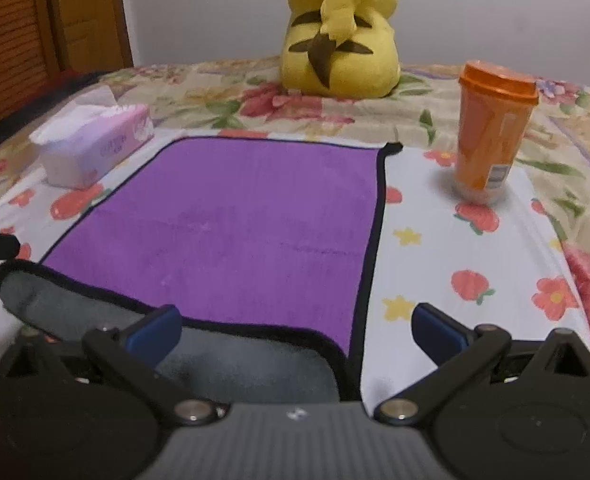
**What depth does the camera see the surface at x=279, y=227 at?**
Roughly 29.4 centimeters.

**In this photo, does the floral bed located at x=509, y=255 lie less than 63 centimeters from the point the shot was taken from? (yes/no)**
Yes.

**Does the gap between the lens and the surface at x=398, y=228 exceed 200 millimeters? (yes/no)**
Yes.

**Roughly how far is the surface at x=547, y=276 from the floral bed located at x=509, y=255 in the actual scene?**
Roughly 4.0 centimeters.

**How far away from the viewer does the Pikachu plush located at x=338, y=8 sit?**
Roughly 48.0 centimeters.

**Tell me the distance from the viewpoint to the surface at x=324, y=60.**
Roughly 53.6 centimeters.

